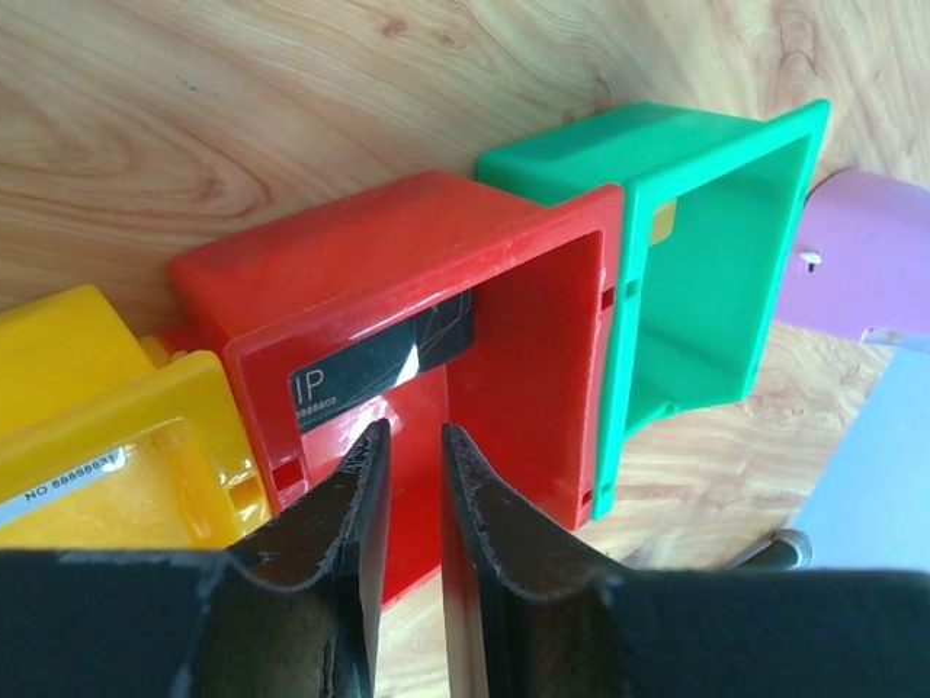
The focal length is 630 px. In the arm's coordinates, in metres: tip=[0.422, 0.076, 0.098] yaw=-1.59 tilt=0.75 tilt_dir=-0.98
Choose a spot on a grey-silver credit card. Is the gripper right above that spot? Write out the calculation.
Grey-silver credit card: at (375, 364)
Spot straight below the gripper: (257, 307)
Error right in the picture ≈ 0.027 m
Error up in the picture ≈ -0.017 m
Picture right, in the arm's axes = (cos(yaw), sin(yaw)) = (cos(-1.59), sin(-1.59)) = (-0.019, -1.000)
Picture up, in the arm's axes = (-sin(yaw), cos(yaw)) = (1.000, -0.019)
Move = error right × picture right + error up × picture up = 0.027 × (-0.019, -1.000) + (-0.017) × (1.000, -0.019) = (-0.018, -0.027) m
New position = tip + move = (0.422, 0.076) + (-0.018, -0.027) = (0.404, 0.049) m
Distance to move = √((-0.018)² + (-0.027)²) = 0.032 m
Lined up (within 0.02 m)? 0.032 ≥ 0.02, so no
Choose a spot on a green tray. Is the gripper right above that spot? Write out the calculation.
Green tray: at (718, 166)
Spot straight below the gripper: (257, 307)
Error right in the picture ≈ 0.127 m
Error up in the picture ≈ 0.046 m
Picture right, in the arm's axes = (cos(yaw), sin(yaw)) = (cos(-1.59), sin(-1.59)) = (-0.019, -1.000)
Picture up, in the arm's axes = (-sin(yaw), cos(yaw)) = (1.000, -0.019)
Move = error right × picture right + error up × picture up = 0.127 × (-0.019, -1.000) + 0.046 × (1.000, -0.019) = (0.044, -0.128) m
New position = tip + move = (0.422, 0.076) + (0.044, -0.128) = (0.466, -0.052) m
Distance to move = √(0.044² + (-0.128)²) = 0.135 m
Lined up (within 0.02 m)? 0.135 ≥ 0.02, so no
